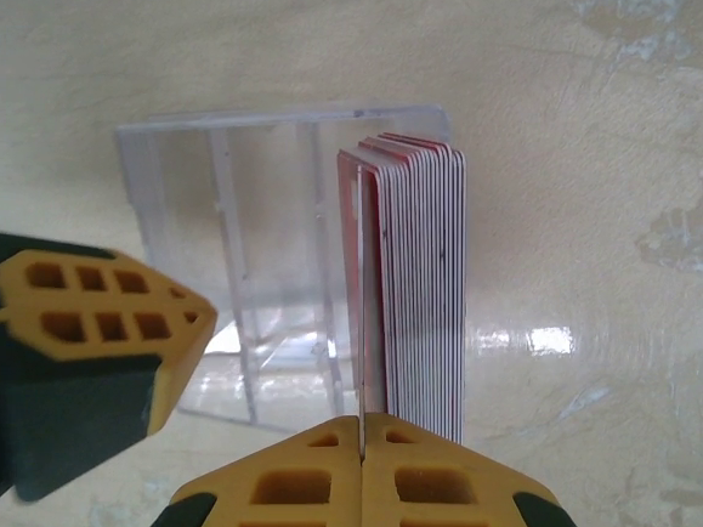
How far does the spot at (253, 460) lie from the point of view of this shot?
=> Roughly 7.3 centimetres.
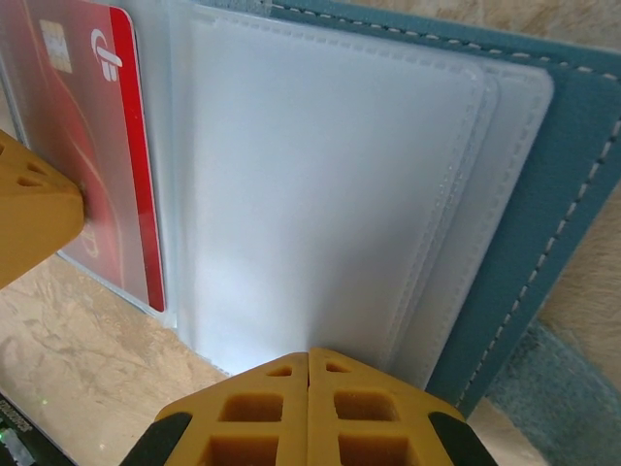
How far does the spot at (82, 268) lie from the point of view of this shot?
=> Roughly 14.2 centimetres.
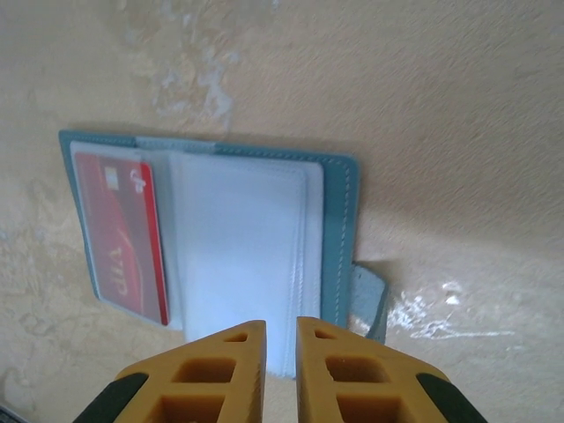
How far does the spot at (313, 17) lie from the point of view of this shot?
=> Roughly 11.2 centimetres.
